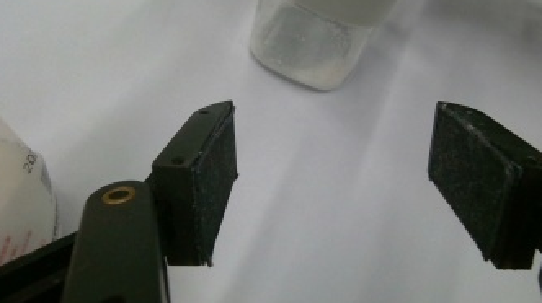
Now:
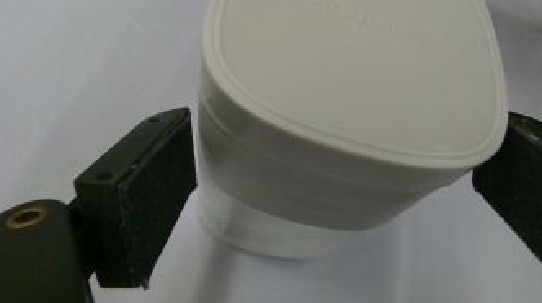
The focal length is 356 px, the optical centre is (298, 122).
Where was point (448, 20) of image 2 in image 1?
out of view
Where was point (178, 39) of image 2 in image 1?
out of view
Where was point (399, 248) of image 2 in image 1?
[383, 104]
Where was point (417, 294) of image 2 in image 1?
[389, 132]
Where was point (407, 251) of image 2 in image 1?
[389, 108]
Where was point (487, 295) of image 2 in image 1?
hidden
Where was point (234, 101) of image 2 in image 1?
out of view
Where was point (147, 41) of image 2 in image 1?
out of view
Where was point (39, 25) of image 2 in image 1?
out of view
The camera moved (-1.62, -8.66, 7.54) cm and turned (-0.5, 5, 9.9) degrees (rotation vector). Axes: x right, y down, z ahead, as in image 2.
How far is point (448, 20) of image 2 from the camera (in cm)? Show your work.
In image 1: out of view, so can't triangulate
Depth ≈ 8.6 cm
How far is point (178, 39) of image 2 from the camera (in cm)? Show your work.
In image 1: out of view, so can't triangulate
Depth ≈ 21.2 cm
